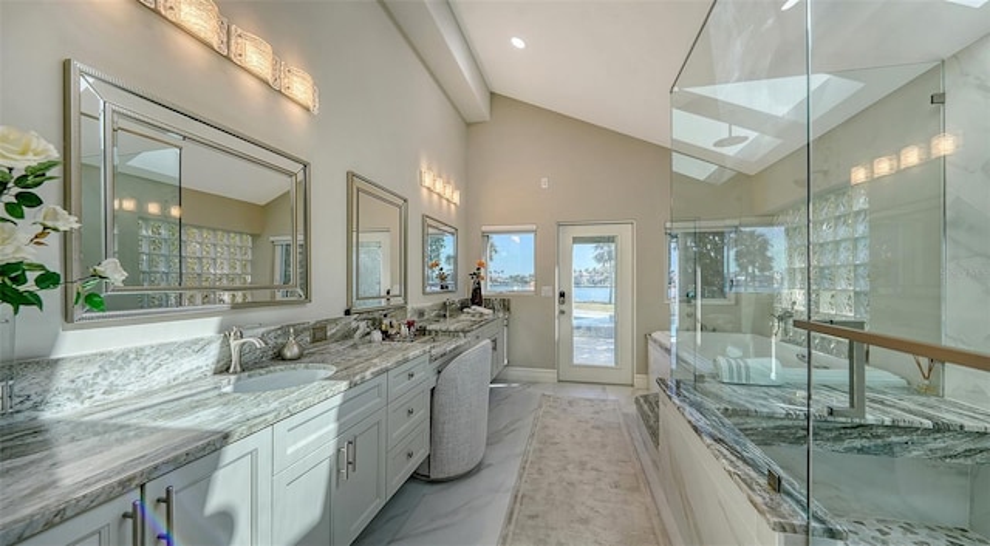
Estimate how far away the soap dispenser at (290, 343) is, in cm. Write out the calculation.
Edge pixels: (294, 328), (280, 358)
True span ≈ 15.6 cm
Span in the image = sqrt((294 - 280)^2 + (358 - 328)^2) = 33 px
Focal length ≈ 370 px
Distance = focal length * true span / span in the image = 370 * 15.6 / 33 = 174.9 cm
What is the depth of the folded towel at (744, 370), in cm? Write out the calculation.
Edge pixels: (716, 375), (783, 377)
True span ≈ 35.3 cm
Span in the image = sqrt((783 - 716)^2 + (377 - 375)^2) = 67 px
Distance = focal length * true span / span in the image = 370 * 35.3 / 67 = 194.9 cm
